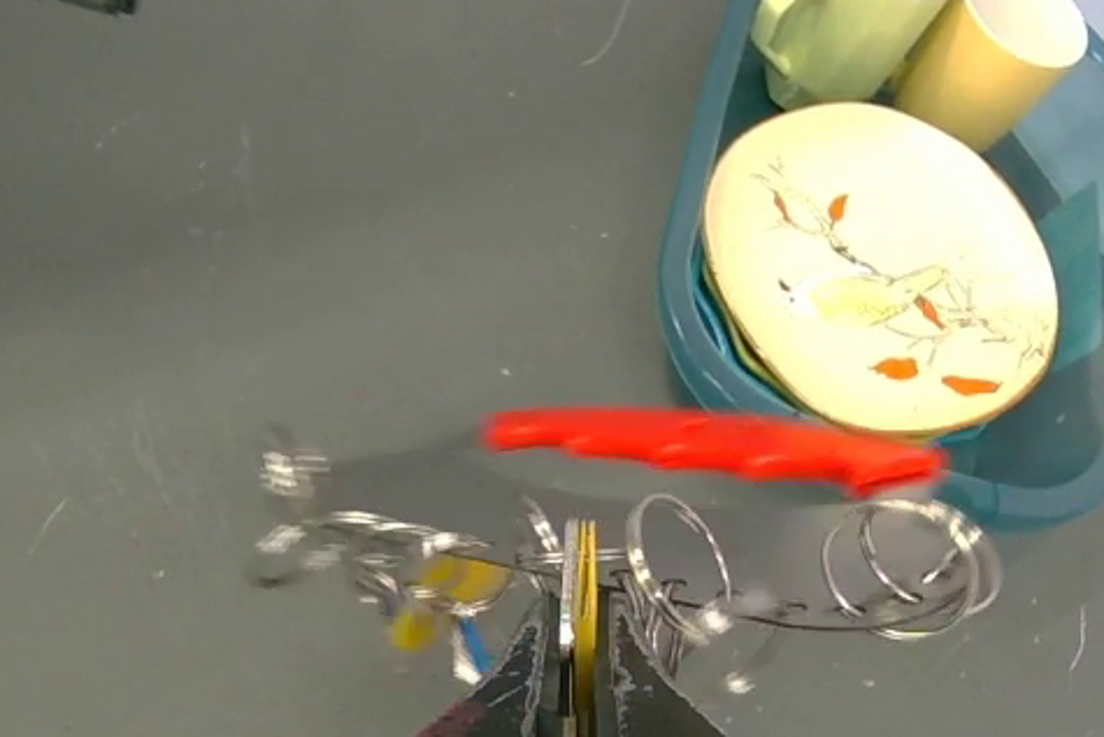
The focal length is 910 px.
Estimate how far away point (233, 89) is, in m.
0.48
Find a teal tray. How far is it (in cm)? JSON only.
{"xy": [1042, 463], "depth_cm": 45.7}
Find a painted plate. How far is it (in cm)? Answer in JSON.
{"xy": [882, 270], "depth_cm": 49.8}
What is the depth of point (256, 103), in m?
0.48
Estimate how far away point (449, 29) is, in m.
0.53
